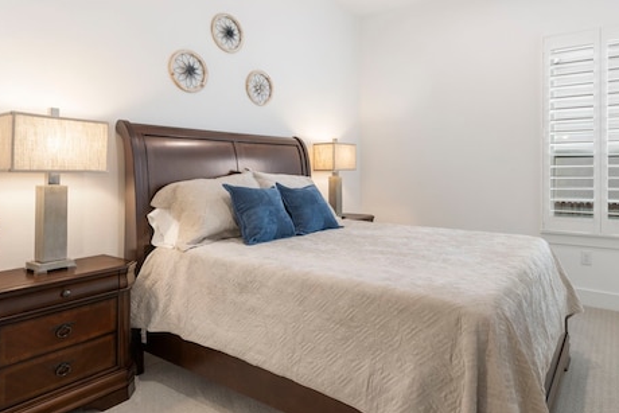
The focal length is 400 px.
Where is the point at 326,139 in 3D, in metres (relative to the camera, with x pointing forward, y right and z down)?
(4.45, 0.20, -0.75)

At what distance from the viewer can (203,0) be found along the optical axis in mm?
3159

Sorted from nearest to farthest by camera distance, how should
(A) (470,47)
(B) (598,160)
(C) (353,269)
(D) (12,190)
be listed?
(C) (353,269), (D) (12,190), (B) (598,160), (A) (470,47)

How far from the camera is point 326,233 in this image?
2877mm

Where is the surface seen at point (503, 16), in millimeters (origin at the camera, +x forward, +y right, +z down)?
(3708, 1938, -1892)

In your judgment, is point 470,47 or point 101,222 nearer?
point 101,222

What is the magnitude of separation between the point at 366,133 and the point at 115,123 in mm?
2917

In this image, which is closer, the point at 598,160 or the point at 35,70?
the point at 35,70

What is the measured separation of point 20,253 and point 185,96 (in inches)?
56.2

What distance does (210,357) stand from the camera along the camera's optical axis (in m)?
2.20

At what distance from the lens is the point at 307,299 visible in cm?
177

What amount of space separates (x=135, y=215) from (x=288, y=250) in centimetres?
103

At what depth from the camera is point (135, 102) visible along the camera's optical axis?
283cm

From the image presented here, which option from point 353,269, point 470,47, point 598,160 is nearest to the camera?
point 353,269

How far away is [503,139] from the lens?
380 centimetres

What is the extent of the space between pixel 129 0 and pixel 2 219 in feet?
5.09

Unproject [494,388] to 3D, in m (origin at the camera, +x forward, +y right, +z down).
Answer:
(1.26, 0.59, 0.57)

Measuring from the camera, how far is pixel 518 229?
148 inches

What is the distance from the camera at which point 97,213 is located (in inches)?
106

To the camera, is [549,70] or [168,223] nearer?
[168,223]

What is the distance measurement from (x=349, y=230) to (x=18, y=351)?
74.9 inches

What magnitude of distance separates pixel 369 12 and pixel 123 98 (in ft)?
10.4

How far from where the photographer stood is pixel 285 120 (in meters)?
3.95
